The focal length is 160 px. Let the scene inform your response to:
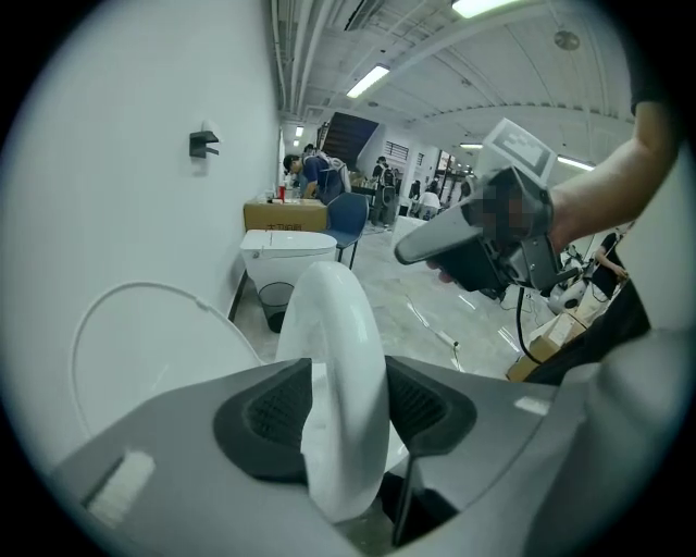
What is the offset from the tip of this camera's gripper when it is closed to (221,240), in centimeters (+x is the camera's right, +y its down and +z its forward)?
(-78.8, -27.0, 74.5)

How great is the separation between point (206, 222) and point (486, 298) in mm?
2804

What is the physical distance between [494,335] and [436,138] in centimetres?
485.0

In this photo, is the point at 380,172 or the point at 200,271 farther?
the point at 380,172

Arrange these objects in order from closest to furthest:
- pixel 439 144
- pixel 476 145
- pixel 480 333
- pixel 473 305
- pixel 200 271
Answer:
pixel 200 271 → pixel 480 333 → pixel 473 305 → pixel 476 145 → pixel 439 144

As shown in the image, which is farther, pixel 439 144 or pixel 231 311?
pixel 439 144

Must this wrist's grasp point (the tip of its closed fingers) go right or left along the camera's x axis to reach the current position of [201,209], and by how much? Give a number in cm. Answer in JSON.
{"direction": "left", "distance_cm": 70.6}

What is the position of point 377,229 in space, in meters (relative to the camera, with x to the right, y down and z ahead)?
(0.682, -1.084, 3.664)

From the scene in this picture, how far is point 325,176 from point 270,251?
152.5 centimetres

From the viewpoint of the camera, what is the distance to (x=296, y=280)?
3.636 feet

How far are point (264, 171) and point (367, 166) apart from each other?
3134 mm

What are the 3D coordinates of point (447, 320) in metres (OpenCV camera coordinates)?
(0.909, 0.407, 1.348)

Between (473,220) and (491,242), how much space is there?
0.026 meters

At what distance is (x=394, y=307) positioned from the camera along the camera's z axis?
140.8 centimetres

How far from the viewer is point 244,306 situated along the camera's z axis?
3.696 feet

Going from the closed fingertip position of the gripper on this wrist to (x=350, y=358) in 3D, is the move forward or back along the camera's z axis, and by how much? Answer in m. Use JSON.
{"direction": "back", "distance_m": 0.022}

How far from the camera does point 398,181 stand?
4.100 m

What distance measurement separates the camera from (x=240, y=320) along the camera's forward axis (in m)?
1.010

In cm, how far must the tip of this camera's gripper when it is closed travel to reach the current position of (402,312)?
136.5

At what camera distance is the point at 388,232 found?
11.757 feet

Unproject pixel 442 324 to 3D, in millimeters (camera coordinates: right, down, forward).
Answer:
(816, 424, 1287)

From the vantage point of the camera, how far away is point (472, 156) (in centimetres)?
341.7

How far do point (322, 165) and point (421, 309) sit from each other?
2038 mm

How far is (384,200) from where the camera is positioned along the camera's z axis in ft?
12.025

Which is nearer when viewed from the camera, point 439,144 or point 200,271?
point 200,271

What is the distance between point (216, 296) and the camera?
77.8 cm

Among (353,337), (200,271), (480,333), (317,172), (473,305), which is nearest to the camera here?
(353,337)
